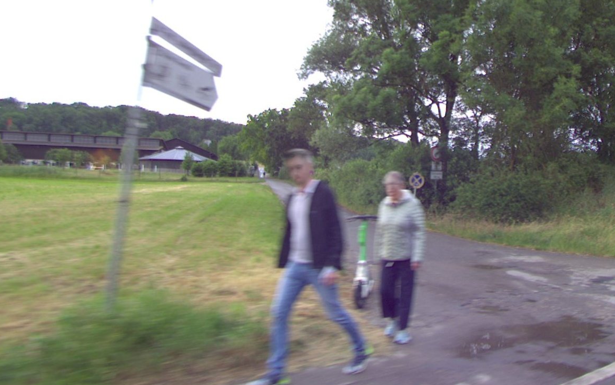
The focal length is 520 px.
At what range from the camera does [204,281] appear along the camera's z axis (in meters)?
7.96

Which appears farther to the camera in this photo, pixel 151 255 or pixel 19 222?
pixel 19 222

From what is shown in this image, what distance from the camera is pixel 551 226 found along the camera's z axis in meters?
14.2

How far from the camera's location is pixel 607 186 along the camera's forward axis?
16.4 metres

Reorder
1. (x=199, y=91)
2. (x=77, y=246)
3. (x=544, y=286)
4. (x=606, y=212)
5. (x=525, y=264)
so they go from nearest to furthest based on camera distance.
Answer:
(x=199, y=91) → (x=544, y=286) → (x=525, y=264) → (x=77, y=246) → (x=606, y=212)

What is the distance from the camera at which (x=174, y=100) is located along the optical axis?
508 centimetres

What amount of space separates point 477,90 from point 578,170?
4.18m

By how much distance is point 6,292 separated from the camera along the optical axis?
22.6 ft

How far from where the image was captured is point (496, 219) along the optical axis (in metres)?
15.6

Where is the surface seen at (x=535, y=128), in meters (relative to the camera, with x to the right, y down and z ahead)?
(7.49, -2.02, 16.47)

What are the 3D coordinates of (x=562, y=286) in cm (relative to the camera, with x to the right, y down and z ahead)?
(415, 147, 806)

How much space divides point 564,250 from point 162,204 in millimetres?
18654

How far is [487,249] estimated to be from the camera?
12.2 m

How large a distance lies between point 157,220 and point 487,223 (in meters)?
10.3

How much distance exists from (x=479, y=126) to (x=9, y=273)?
65.5ft

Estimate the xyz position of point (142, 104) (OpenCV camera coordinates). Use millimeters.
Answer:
(-1374, -719, 4642)

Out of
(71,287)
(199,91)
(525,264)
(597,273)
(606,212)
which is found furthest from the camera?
(606,212)

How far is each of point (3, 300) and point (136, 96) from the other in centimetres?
337

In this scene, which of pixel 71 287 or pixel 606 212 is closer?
pixel 71 287

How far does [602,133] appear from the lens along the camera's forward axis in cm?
1771

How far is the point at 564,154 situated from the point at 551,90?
2.21 metres

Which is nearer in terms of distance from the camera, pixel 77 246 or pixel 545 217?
pixel 77 246

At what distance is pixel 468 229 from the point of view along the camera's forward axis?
51.6 ft
